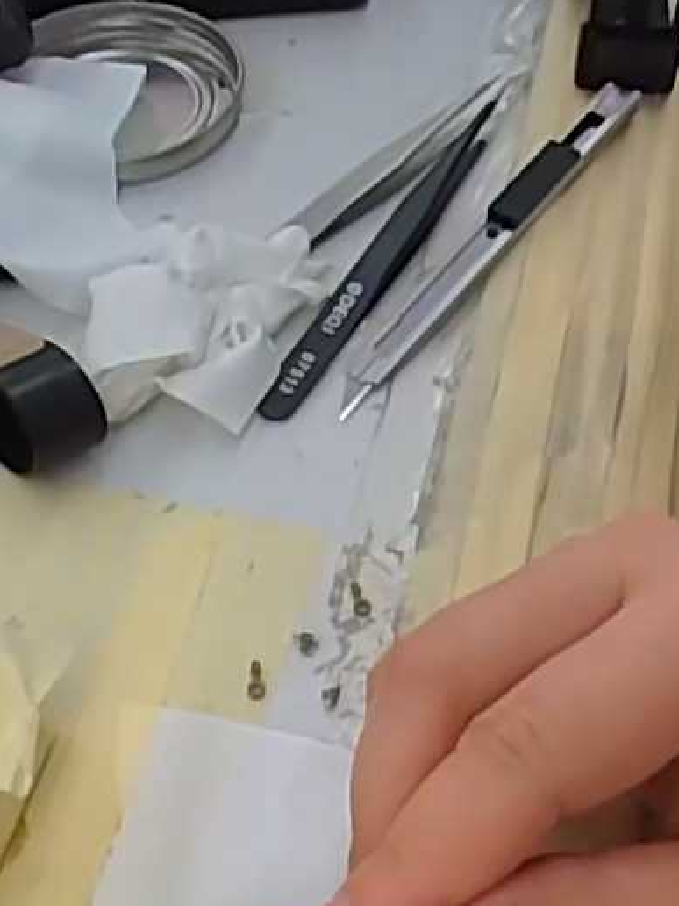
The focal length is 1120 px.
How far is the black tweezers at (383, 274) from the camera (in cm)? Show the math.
Opposite edges: (498, 96), (257, 414)
Real size across the line of sight: about 10.9 cm
Size in pixels = sqrt((498 - 257)^2 + (414 - 96)^2) = 399 px
Depth = focal length * real size / size in pixels = 1120 * 10.9 / 399 = 30.6 cm
